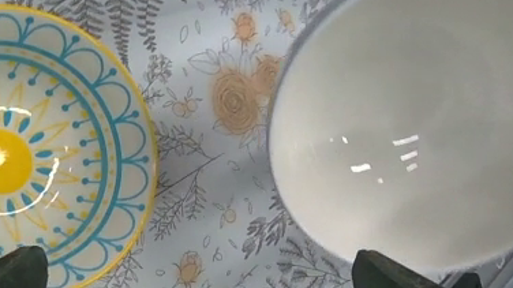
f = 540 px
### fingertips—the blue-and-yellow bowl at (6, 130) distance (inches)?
6.0 inches

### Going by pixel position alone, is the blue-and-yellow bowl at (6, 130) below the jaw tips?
no

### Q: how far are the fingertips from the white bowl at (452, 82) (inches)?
5.0 inches

